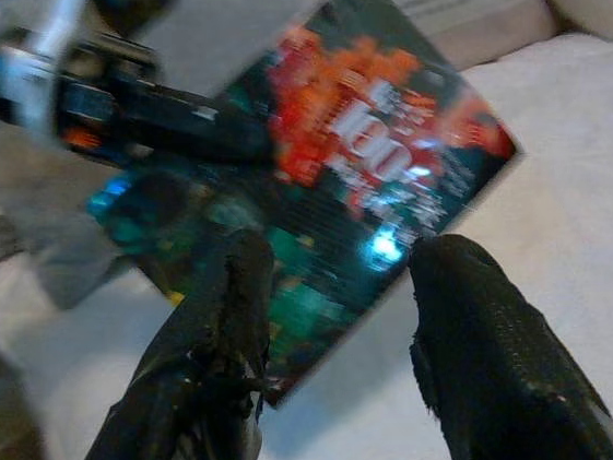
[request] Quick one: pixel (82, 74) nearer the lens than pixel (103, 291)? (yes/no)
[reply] yes
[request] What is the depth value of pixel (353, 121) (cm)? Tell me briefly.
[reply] It's 25.7 cm away.
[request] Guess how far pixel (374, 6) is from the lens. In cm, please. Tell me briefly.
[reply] About 26.3 cm.
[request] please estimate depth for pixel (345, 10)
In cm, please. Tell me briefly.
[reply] Estimated at 26.0 cm.
